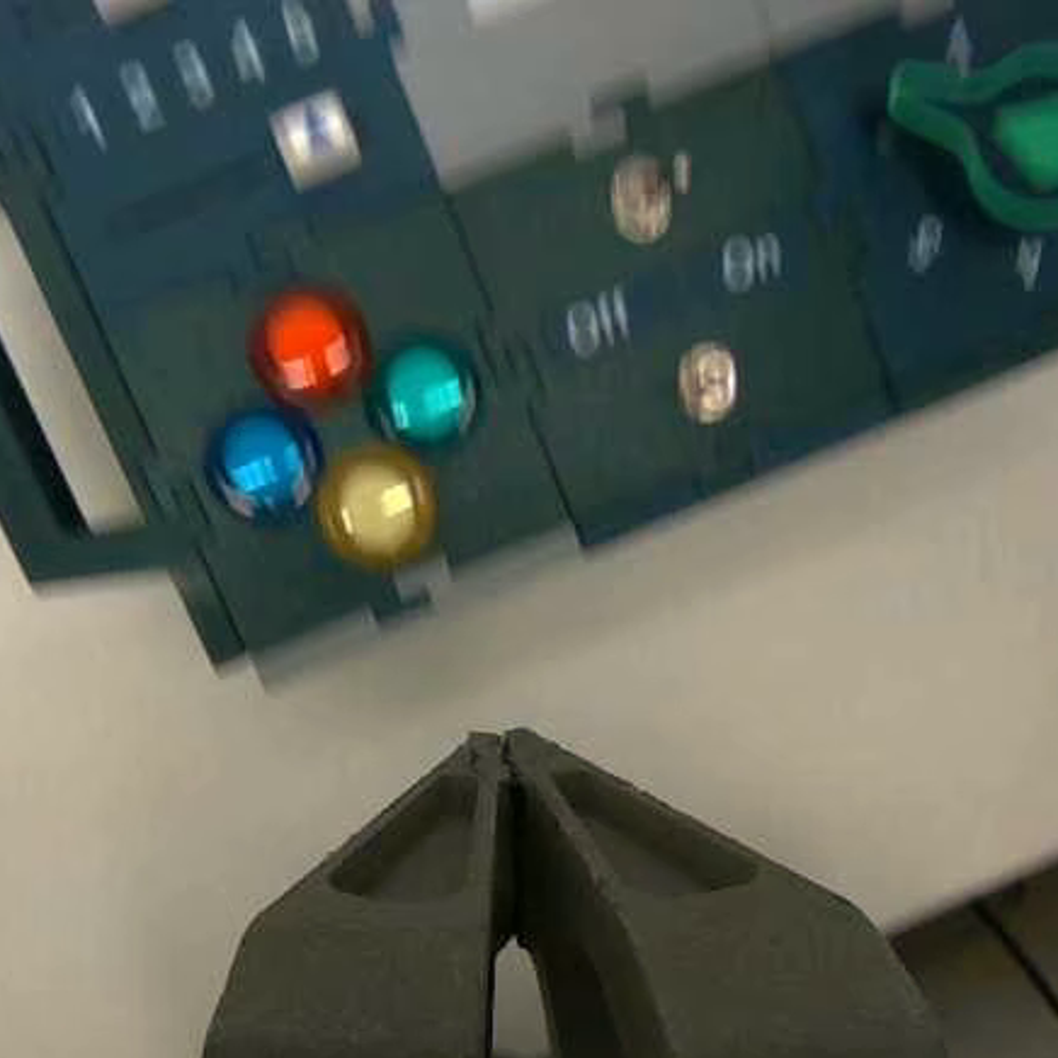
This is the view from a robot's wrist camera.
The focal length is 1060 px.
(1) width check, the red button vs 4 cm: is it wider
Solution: No.
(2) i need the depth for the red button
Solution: Approx. 27.5 cm.
